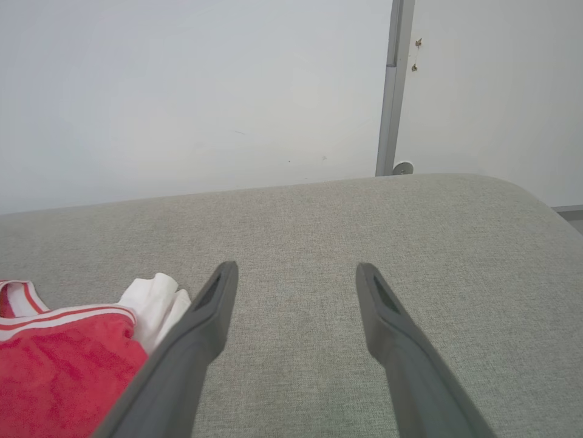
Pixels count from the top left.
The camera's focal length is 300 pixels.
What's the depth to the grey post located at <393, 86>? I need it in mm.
523
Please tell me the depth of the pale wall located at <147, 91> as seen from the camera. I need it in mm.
460
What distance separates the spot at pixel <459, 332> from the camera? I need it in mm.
210
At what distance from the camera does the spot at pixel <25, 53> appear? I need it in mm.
415
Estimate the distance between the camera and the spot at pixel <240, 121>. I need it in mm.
498
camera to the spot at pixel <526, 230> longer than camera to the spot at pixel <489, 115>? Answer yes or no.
No
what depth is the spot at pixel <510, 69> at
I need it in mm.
534
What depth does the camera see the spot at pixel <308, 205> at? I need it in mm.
345
